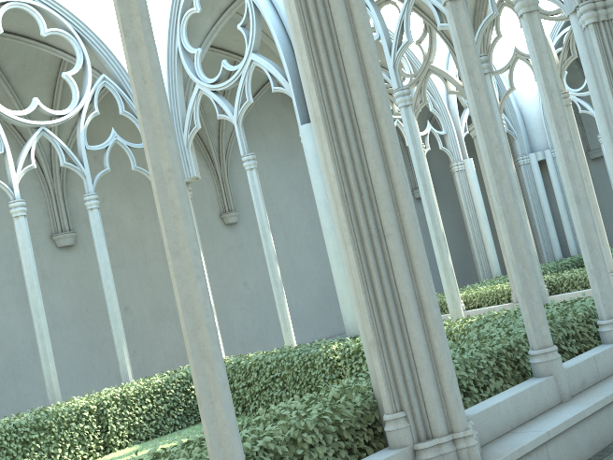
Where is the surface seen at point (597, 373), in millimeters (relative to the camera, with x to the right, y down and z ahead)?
(2530, 1245, 7168)

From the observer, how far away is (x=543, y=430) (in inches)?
232

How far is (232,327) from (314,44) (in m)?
15.6

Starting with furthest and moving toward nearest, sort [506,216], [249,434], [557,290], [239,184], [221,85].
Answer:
[239,184] → [557,290] → [221,85] → [506,216] → [249,434]

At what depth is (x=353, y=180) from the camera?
5508 mm

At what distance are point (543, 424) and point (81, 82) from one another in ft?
46.8

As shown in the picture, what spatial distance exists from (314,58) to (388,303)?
1.72m

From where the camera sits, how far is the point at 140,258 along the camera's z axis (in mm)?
19242

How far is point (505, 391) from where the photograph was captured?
6.48 m

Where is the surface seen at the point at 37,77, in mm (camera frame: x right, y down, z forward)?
(-5510, -3142, 17112)

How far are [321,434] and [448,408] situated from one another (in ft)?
2.75

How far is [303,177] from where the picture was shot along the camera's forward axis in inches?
921

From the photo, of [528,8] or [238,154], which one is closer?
[528,8]

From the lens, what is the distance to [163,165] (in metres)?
4.53

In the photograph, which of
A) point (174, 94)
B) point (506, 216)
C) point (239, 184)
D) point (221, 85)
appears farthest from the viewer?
point (239, 184)

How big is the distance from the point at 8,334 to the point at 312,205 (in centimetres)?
940

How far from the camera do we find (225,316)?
20.5 metres

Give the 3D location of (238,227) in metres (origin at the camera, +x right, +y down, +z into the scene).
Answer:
(-1.74, -0.07, 21.41)

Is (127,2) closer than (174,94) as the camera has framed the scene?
Yes

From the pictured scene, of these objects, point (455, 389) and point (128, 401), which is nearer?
point (455, 389)

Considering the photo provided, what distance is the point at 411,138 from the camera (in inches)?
436

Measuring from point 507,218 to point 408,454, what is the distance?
237cm

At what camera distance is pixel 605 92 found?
29.1 feet
